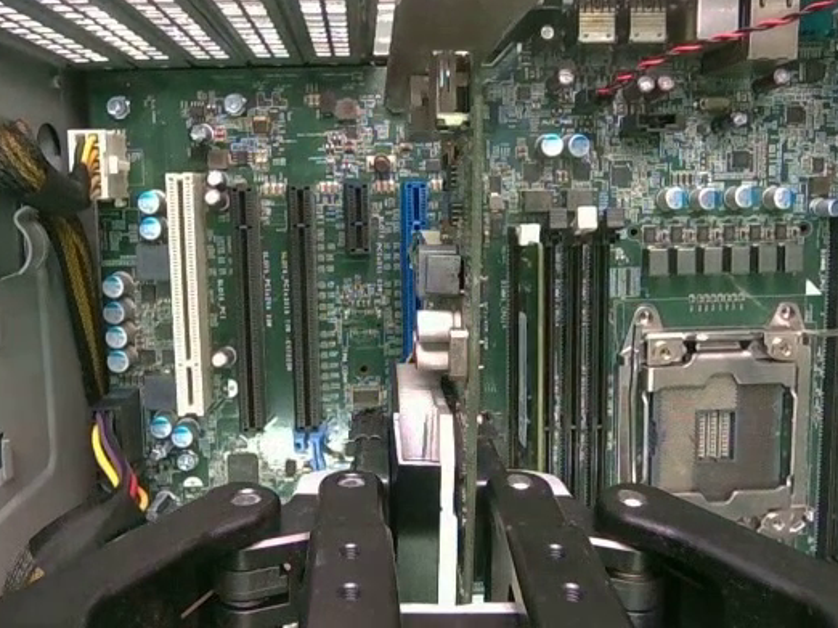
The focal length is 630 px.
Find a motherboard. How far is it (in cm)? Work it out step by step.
Position in the image: (281, 246)
Edge pixels: (103, 287), (831, 292)
Size in pixels = sqrt((831 - 103)^2 + (292 - 287)^2) = 728 px
Actual size: about 27.3 cm
Depth = focal length * actual size / size in pixels = 630 * 27.3 / 728 = 23.6 cm
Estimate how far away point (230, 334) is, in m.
0.23
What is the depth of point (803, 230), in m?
0.24
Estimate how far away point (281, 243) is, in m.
0.23
